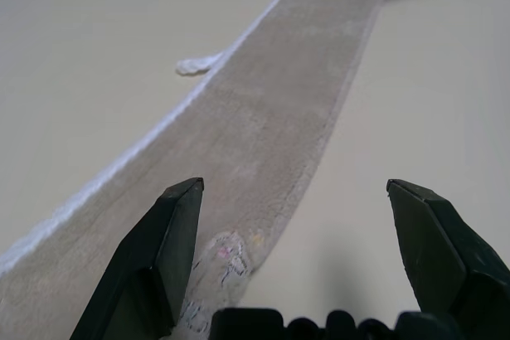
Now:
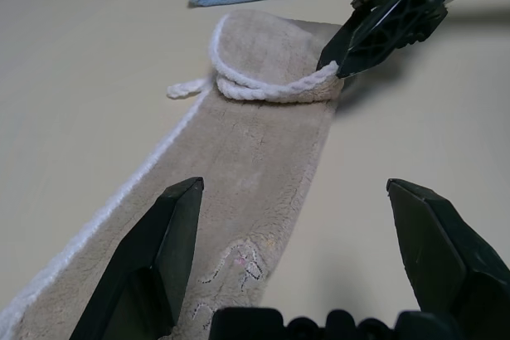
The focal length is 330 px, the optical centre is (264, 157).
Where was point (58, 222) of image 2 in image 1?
[47, 190]
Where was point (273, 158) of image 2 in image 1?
[274, 148]
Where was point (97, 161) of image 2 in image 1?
[95, 131]
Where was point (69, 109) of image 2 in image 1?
[75, 74]
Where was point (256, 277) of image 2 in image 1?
[239, 272]
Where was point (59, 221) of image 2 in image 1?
[48, 189]
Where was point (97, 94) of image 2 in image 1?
[105, 61]
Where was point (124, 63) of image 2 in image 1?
[137, 32]
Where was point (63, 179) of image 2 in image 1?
[59, 146]
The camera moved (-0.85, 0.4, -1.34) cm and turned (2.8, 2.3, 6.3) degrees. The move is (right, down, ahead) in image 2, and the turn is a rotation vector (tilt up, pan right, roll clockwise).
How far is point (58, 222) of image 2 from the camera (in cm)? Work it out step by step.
Same point in image 1: (47, 190)
Lens distortion: small
Without the rotation = (47, 190) rotated by (-2.8, -2.3, -6.3) degrees = (32, 233)
Disparity in x = 32 − 58 = -26 px
Pixels from centre = 32 − 264 = -232 px
Depth = (focal length × move right − pixels from centre × move ahead) ÷ disparity = (330 × (-0.85) − (-232) × (-1.34)) ÷ (-26) = (-280.5 − 310.88) ÷ (-26) = -591.38 ÷ (-26) = 22.7 cm
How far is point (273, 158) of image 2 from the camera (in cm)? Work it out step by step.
Same point in image 1: (274, 148)
Lens distortion: small
Without the rotation = (274, 148) rotated by (-2.8, -2.3, -6.3) degrees = (261, 164)
Disparity in x = 261 − 273 = -12 px
Pixels from centre = 261 − 264 = -3 px
Depth = (focal length × move right − pixels from centre × move ahead) ÷ disparity = (330 × (-0.85) − (-3) × (-1.34)) ÷ (-12) = (-280.5 − 4.02) ÷ (-12) = -284.52 ÷ (-12) = 23.7 cm
